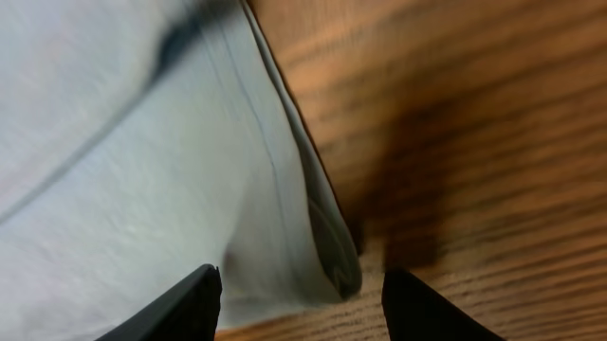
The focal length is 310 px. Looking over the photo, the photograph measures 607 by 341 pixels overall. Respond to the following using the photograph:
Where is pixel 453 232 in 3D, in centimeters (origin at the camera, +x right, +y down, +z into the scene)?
(4.8, 2.0, 9.5)

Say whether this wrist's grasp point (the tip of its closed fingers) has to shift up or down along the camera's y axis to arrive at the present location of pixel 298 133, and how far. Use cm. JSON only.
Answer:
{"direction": "up", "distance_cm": 4.6}

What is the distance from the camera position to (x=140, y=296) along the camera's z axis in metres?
0.131

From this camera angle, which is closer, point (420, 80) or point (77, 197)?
point (420, 80)

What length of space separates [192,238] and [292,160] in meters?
0.051

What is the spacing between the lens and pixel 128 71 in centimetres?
10.6

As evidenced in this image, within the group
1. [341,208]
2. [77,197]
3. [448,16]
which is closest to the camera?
[448,16]

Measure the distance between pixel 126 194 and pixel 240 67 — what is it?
0.068m

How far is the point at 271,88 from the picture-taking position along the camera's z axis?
0.316 feet

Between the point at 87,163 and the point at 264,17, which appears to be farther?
the point at 87,163

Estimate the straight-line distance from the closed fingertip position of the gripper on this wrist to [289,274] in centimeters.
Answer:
1.8

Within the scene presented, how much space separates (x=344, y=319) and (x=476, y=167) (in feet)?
0.228

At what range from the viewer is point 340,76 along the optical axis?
9.1 cm

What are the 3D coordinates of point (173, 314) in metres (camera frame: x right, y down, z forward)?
(-0.026, 0.030, 0.063)

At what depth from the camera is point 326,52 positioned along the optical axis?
0.297ft

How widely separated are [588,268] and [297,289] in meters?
0.090

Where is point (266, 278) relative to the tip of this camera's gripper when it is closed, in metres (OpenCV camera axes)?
(-0.012, 0.006, 0.020)

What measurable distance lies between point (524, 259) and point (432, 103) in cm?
5.5

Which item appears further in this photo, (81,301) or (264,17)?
(81,301)

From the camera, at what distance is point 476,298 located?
9.9 centimetres

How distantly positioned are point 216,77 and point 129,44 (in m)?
0.033

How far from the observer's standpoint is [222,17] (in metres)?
0.094

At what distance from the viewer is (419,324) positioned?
0.226 feet

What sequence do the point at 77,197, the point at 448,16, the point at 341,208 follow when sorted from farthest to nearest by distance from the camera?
the point at 77,197
the point at 341,208
the point at 448,16

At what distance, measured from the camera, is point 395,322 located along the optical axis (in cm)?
8.4

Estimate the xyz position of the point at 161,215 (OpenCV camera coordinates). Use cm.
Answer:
(-5.3, 1.8, 11.8)

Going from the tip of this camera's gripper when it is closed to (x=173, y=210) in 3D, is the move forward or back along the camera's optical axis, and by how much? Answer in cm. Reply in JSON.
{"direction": "forward", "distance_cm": 2.1}
